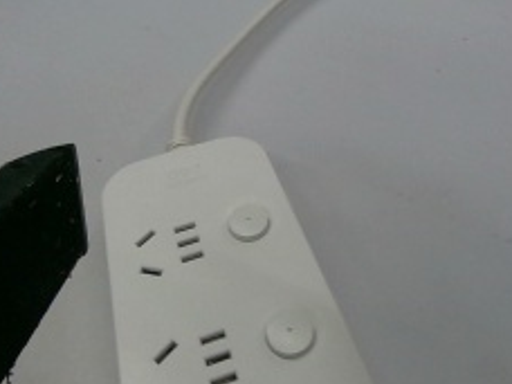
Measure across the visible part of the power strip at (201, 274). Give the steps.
True span ≈ 6.8 cm
Endpoints: (110, 284), (315, 263)
Span in pixels = √((315 - 110)² + (284 - 263)²) = 206 px
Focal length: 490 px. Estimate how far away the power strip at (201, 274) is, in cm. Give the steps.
Distance = focal length · true span / span in pixels = 490 · 6.8 / 206 = 16.2 cm
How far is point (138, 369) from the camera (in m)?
0.139
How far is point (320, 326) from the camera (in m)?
0.144
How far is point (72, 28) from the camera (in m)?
0.338
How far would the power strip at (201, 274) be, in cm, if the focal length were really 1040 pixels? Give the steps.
Distance = focal length · true span / span in pixels = 1040 · 6.8 / 206 = 34.3 cm
